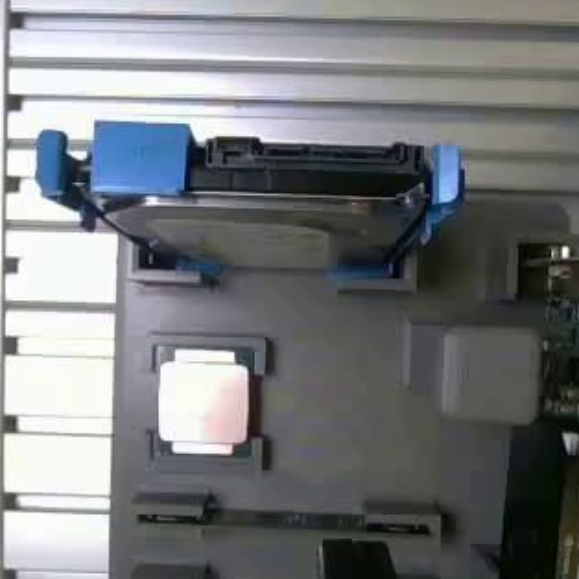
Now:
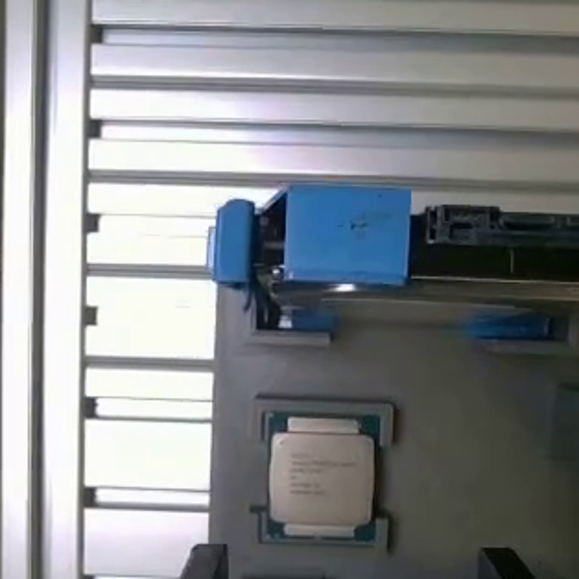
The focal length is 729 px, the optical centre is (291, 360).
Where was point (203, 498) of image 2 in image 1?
[108, 424]
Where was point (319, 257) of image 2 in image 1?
[114, 172]
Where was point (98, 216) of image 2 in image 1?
[19, 179]
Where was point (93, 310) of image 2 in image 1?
[14, 260]
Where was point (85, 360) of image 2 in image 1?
[6, 304]
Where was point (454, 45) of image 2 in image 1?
[323, 29]
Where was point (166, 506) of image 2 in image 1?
[78, 432]
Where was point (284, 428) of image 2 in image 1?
[171, 359]
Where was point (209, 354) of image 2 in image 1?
[112, 298]
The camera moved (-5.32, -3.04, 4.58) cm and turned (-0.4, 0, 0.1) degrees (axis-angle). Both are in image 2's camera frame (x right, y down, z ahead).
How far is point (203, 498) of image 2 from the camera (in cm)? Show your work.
Match in image 1: (108, 424)
Lens distortion: small
Without the rotation = (108, 424) rotated by (0.4, 0, -0.1) degrees = (108, 419)
Parallax in x = 108 - 203 = -95 px
Pixels from centre = 108 - 291 = -183 px
Depth = (focal length × move right - pixels from centre × move ahead) / parallax = (729 × (-5.32) - (-183) × 4.58) / (-95) = (-3878.28 - (-838.14)) / (-95) = -3040.14 / (-95) = 32.0 cm
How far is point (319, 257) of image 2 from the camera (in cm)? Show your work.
Match in image 1: (114, 172)
Lens distortion: small
Without the rotation = (114, 172) rotated by (0.4, 0, -0.1) degrees = (113, 167)
Parallax in x = 113 - 319 = -206 px
Pixels from centre = 113 - 291 = -178 px
Depth = (focal length × move right - pixels from centre × move ahead) / parallax = (729 × (-5.32) - (-178) × 4.58) / (-206) = (-3878.28 - (-815.24)) / (-206) = -3063.04 / (-206) = 14.9 cm
